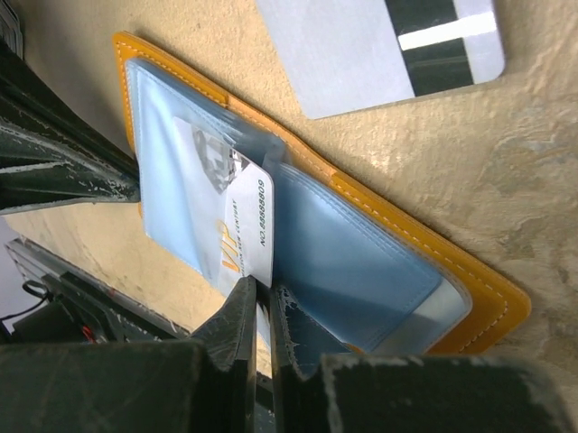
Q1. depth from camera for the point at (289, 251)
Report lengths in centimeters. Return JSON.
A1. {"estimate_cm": 12.8}

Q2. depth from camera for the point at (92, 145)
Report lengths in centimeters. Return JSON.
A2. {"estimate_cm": 17.0}

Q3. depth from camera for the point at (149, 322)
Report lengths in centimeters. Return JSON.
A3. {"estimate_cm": 32.3}

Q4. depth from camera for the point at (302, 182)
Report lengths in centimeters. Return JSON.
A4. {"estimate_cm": 11.3}

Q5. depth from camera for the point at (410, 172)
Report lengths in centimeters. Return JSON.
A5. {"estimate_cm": 10.0}

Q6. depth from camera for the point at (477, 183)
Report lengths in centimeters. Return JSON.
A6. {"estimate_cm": 9.0}

